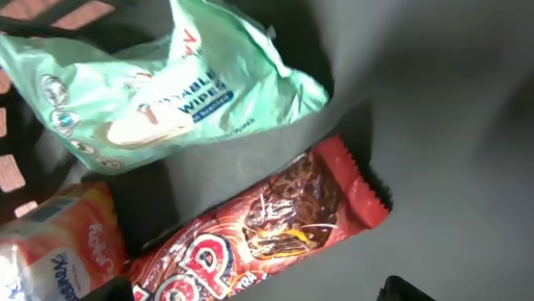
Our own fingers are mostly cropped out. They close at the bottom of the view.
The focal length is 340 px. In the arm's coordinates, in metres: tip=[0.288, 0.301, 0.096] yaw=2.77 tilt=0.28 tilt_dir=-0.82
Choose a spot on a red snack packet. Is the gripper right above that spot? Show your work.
Red snack packet: at (313, 204)
Going straight down, the gripper lands at: (287, 209)
Offset right in the picture ≈ 0.012 m
Offset up in the picture ≈ 0.003 m
Picture right, in the arm's axes = (cos(yaw), sin(yaw)) = (cos(2.77), sin(2.77)) = (-0.932, 0.363)
Picture up, in the arm's axes = (-sin(yaw), cos(yaw)) = (-0.363, -0.932)
Move = offset right × picture right + offset up × picture up = 0.012 × (-0.932, 0.363) + 0.003 × (-0.363, -0.932) = (-0.012, 0.002) m
New position = tip + move = (0.288, 0.301) + (-0.012, 0.002) = (0.276, 0.303) m
Distance to move = √((-0.012)² + 0.002²) = 0.012 m
Lined up (within 0.02 m)? 0.012 < 0.02, so yes
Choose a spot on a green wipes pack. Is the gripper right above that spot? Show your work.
Green wipes pack: at (201, 86)
Going straight down, the gripper lands at: (287, 209)
Offset right in the picture ≈ -0.026 m
Offset up in the picture ≈ 0.054 m
Picture right, in the arm's axes = (cos(yaw), sin(yaw)) = (cos(2.77), sin(2.77)) = (-0.932, 0.363)
Picture up, in the arm's axes = (-sin(yaw), cos(yaw)) = (-0.363, -0.932)
Move = offset right × picture right + offset up × picture up = -0.026 × (-0.932, 0.363) + 0.054 × (-0.363, -0.932) = (0.005, -0.060) m
New position = tip + move = (0.288, 0.301) + (0.005, -0.060) = (0.293, 0.241) m
Distance to move = √(0.005² + (-0.060)²) = 0.060 m
Lined up (within 0.02 m)? 0.060 ≥ 0.02, so no
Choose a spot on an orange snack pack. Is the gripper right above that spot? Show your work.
Orange snack pack: at (43, 259)
Going straight down, the gripper lands at: (287, 209)
Offset right in the picture ≈ -0.093 m
Offset up in the picture ≈ -0.016 m
Picture right, in the arm's axes = (cos(yaw), sin(yaw)) = (cos(2.77), sin(2.77)) = (-0.932, 0.363)
Picture up, in the arm's axes = (-sin(yaw), cos(yaw)) = (-0.363, -0.932)
Move = offset right × picture right + offset up × picture up = -0.093 × (-0.932, 0.363) + (-0.016) × (-0.363, -0.932) = (0.092, -0.019) m
New position = tip + move = (0.288, 0.301) + (0.092, -0.019) = (0.380, 0.282) m
Distance to move = √(0.092² + (-0.019)²) = 0.094 m
Lined up (within 0.02 m)? 0.094 ≥ 0.02, so no
